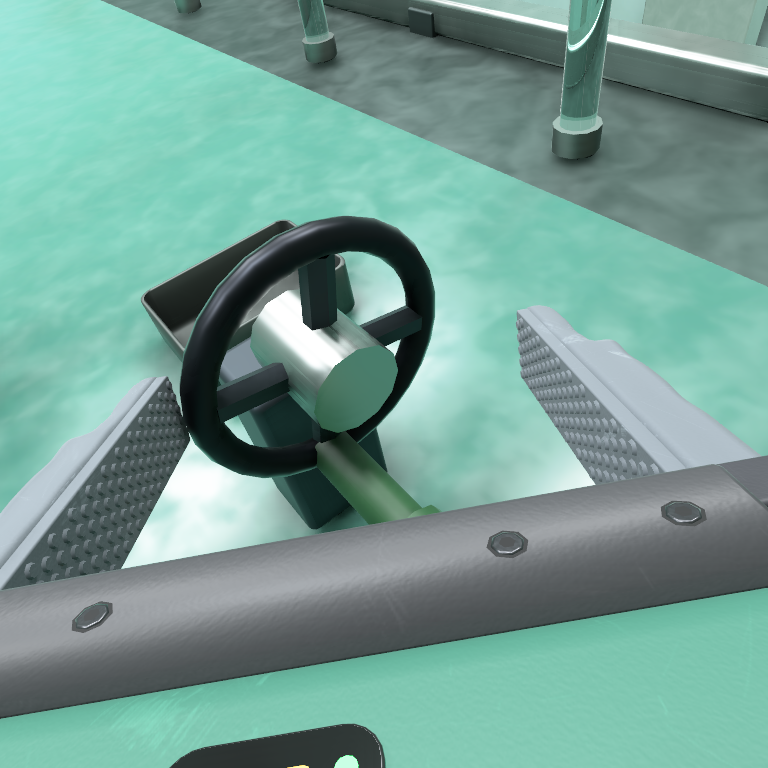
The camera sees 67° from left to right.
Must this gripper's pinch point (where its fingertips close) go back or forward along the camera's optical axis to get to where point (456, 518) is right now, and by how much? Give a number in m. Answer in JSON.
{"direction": "back", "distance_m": 0.112}

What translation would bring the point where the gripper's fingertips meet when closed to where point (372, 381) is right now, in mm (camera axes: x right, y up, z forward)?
(8, -1, 17)

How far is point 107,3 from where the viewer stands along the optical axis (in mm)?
1158

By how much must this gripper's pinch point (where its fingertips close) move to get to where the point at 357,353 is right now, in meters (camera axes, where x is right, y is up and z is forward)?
(0.003, 0.008, 0.004)

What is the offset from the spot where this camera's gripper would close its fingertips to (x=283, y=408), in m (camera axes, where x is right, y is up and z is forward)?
(-0.032, -0.013, 0.063)

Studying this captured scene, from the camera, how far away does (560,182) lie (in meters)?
0.515

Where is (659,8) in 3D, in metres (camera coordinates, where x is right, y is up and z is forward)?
(1.009, 1.376, 2.106)

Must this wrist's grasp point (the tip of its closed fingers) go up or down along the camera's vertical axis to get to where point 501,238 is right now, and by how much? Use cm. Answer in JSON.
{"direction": "up", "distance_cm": 11.6}

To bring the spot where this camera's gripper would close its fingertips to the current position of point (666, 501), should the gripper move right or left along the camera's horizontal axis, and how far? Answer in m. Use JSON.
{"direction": "right", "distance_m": 0.046}

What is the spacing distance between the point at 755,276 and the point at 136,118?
28.55 inches

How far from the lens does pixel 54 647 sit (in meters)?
0.066

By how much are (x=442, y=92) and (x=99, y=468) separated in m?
0.661

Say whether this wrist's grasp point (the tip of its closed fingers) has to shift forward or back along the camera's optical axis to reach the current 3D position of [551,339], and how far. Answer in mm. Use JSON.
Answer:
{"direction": "back", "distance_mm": 34}

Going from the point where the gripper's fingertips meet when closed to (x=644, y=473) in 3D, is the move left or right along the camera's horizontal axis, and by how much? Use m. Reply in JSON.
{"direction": "right", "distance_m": 0.057}

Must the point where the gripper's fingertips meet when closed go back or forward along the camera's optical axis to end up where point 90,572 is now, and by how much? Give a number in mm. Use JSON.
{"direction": "back", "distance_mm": 63}

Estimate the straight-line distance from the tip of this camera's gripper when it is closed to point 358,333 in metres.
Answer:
0.019

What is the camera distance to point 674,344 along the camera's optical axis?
0.370 meters

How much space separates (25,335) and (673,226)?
0.531m

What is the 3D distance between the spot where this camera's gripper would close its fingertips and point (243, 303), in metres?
0.040

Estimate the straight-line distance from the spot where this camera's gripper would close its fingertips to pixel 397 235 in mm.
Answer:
52
